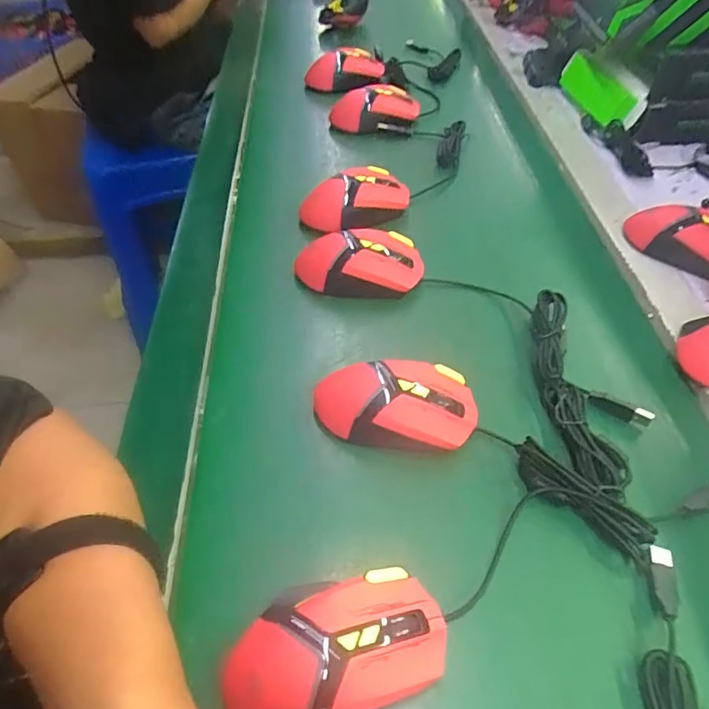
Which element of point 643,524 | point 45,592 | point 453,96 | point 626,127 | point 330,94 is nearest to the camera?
point 45,592

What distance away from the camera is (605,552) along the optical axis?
33.6 cm

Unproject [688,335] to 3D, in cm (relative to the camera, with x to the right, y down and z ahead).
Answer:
(30.4, -1.8, 45.8)

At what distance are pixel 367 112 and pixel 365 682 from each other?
693 mm

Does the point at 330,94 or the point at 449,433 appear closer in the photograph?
the point at 449,433

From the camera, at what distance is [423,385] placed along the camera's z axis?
1.243 feet

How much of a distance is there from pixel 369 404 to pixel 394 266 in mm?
166

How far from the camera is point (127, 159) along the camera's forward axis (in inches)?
47.44

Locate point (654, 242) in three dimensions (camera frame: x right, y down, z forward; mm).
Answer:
(323, -120, 544)

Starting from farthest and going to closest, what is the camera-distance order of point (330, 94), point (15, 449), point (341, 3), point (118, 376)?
point (118, 376)
point (341, 3)
point (330, 94)
point (15, 449)

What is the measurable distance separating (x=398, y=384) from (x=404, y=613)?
153 millimetres

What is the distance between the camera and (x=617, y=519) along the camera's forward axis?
334mm

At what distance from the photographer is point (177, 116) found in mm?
1155

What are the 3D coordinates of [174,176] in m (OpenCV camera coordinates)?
(-0.402, -0.399, 1.152)

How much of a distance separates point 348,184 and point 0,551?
0.45 metres

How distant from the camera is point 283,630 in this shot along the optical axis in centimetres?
27.3

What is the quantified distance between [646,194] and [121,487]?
2.216 ft

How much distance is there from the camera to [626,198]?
641 mm

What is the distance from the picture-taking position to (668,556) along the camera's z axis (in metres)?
0.33

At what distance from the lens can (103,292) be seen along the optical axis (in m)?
1.69

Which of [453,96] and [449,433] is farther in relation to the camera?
[453,96]

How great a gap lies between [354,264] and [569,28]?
0.83 m

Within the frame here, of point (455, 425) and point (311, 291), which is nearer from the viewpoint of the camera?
point (455, 425)
